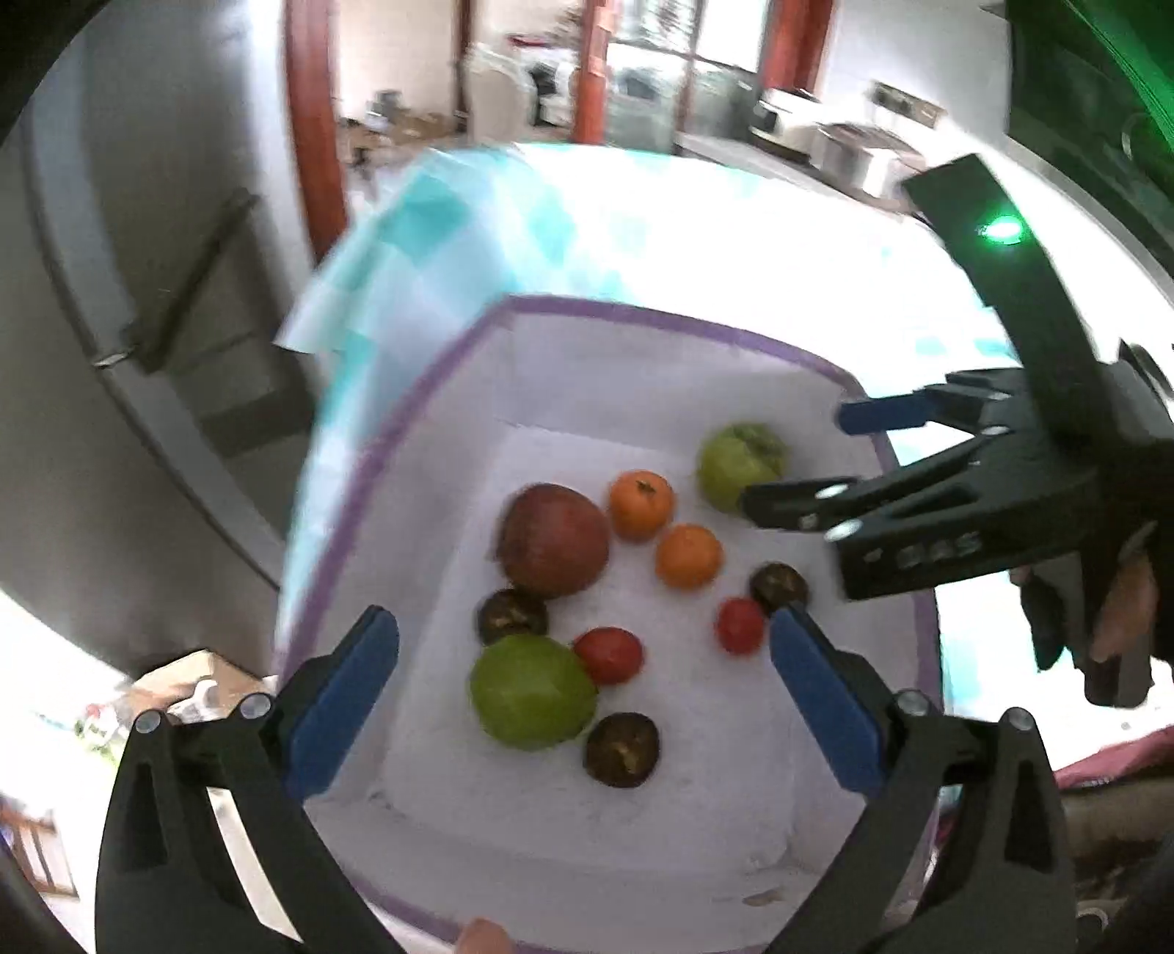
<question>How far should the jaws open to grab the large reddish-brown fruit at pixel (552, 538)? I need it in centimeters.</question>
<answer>6 cm.</answer>
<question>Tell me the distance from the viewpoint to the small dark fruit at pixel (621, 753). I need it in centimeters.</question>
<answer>20 cm.</answer>
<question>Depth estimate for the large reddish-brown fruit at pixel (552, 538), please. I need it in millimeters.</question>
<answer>236 mm.</answer>
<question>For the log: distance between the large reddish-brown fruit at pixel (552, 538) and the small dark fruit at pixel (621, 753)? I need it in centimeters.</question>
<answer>12 cm.</answer>
